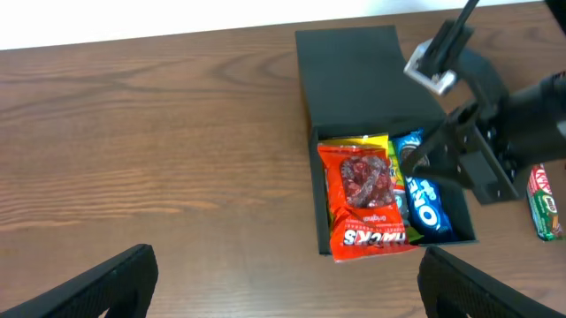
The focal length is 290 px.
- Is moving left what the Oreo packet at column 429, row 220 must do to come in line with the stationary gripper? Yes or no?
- yes
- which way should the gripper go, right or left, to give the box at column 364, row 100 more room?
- left
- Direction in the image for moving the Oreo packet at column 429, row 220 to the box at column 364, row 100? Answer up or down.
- up
